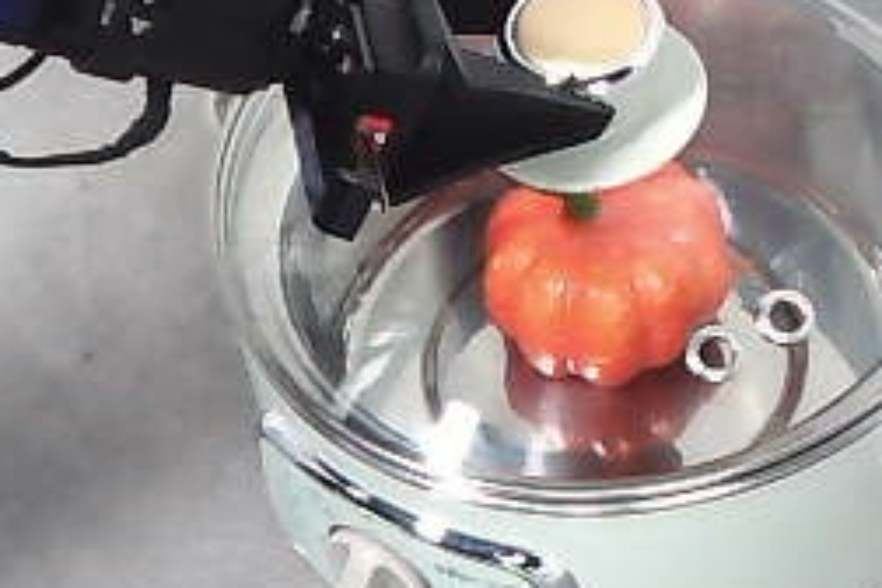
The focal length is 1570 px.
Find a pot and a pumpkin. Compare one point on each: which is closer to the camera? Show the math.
Pot: pixel (666, 530), depth ≈ 43.1 cm
Pumpkin: pixel (607, 281), depth ≈ 50.6 cm
Comparison: 43.1 < 50.6
Answer: pot
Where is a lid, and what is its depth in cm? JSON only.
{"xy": [848, 145], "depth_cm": 53.2}
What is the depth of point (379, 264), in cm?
58.9
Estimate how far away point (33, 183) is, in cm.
72.9
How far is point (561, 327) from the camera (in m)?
0.52
